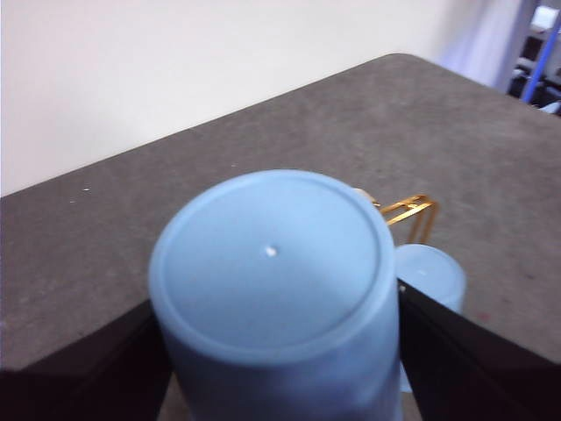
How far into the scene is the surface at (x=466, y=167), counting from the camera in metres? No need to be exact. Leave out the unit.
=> 0.63
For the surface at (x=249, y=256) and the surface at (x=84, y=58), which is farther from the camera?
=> surface at (x=84, y=58)
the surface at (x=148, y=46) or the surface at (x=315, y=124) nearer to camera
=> surface at (x=148, y=46)
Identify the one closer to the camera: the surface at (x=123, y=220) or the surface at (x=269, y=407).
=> surface at (x=269, y=407)
